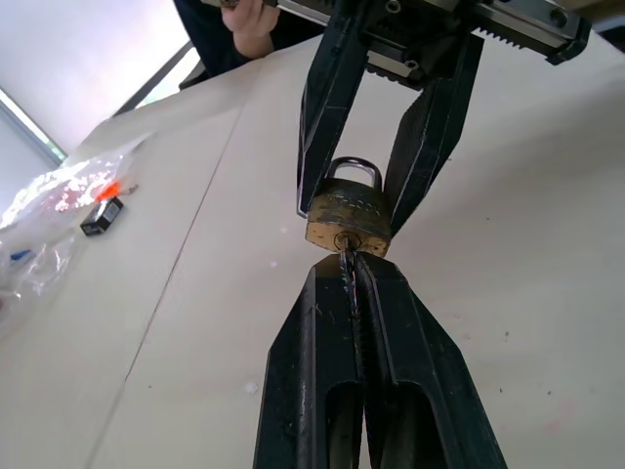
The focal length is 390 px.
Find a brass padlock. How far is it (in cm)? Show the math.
Position in the image: (348, 212)
Edges: (311, 200), (387, 209)
Span in pixels = √((387 - 311)² + (209 - 200)²) = 77 px
Physical span ≈ 2.2 cm
Depth = focal length · physical span / span in pixels = 390 · 2.2 / 77 = 11.1 cm
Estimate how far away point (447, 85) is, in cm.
11.7
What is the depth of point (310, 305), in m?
0.07
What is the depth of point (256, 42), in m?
0.67
